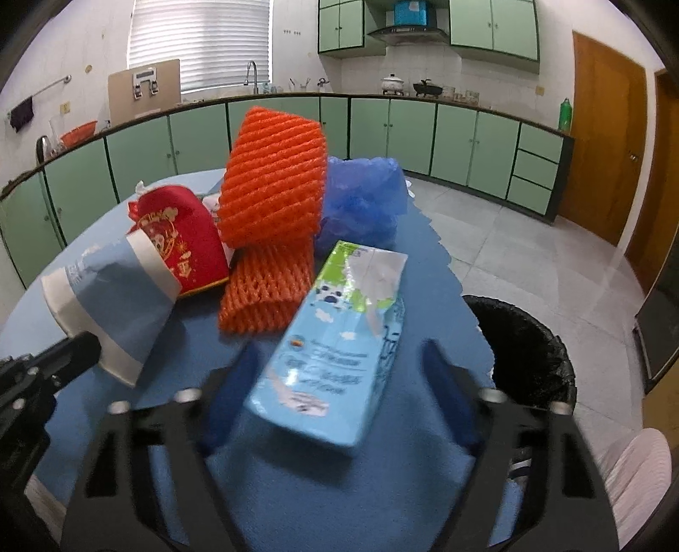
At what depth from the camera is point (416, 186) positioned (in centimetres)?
198.1

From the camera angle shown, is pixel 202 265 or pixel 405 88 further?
pixel 405 88

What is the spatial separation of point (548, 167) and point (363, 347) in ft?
7.120

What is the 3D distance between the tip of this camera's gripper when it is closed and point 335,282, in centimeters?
3.6

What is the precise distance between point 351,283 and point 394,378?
5.8cm

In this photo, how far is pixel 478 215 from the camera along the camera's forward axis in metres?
1.562

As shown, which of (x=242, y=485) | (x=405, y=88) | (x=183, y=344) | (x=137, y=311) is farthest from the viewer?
(x=405, y=88)

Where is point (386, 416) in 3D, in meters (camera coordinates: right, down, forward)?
(0.023, 0.071, 0.118)

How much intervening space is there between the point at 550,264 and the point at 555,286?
0.221 metres

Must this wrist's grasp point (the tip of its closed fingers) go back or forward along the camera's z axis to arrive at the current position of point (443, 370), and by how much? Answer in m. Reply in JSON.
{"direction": "back", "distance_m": 0.041}

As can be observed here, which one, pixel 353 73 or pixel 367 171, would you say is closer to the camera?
pixel 367 171

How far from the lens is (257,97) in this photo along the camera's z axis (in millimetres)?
1481

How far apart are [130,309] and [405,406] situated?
0.155 metres

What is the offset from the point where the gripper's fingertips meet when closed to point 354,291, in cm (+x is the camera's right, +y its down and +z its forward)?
(0.6, -3.0, 0.6)

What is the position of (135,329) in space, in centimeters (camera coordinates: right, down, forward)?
(-11.2, 2.8, 10.7)

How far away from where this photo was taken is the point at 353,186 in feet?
0.525

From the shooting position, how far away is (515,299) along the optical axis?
35.52 inches

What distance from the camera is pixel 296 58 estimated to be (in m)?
1.972

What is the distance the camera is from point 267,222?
146 millimetres

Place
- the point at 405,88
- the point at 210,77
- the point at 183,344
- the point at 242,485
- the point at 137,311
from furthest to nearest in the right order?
the point at 405,88
the point at 210,77
the point at 183,344
the point at 137,311
the point at 242,485

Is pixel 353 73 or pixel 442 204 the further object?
pixel 353 73

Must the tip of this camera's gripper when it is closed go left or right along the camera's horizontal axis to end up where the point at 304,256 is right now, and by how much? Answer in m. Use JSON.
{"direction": "left", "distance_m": 0.025}

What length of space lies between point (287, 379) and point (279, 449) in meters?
0.043

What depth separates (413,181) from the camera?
209.0 cm

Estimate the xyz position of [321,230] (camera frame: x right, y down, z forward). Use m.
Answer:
(-0.015, -0.036, 0.199)

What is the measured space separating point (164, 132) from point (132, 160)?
0.859 ft

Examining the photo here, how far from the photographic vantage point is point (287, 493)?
0.086m
